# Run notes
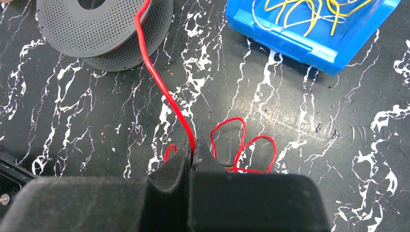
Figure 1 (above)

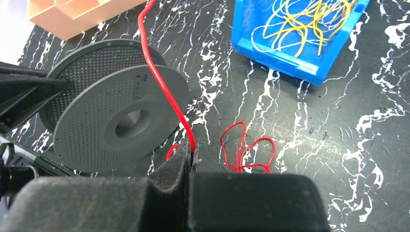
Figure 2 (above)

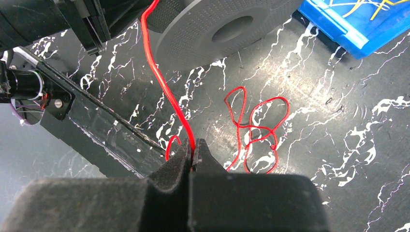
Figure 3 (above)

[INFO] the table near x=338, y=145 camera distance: 32.7 cm
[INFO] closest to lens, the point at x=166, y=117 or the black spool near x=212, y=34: The black spool near x=212, y=34
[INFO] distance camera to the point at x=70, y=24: 15.4 cm
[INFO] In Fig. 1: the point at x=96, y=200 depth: 3.1 cm
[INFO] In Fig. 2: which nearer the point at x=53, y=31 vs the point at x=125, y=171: The point at x=125, y=171
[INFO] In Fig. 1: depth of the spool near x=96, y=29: 29.0 cm
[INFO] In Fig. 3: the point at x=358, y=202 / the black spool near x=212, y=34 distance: 33.7 cm
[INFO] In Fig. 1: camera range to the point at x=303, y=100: 28.4 cm
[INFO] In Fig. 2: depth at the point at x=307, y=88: 34.2 cm
